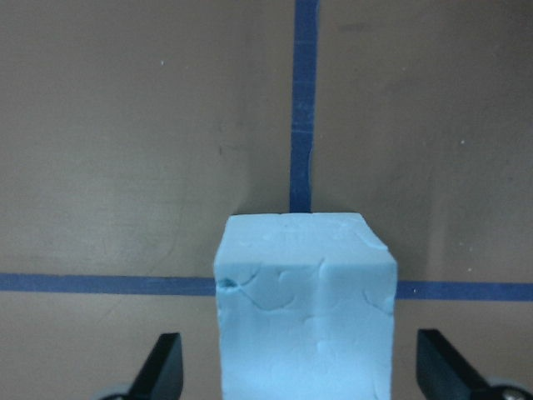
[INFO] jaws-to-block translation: right 0.0 centimeters; up 3.5 centimeters; back 3.0 centimeters
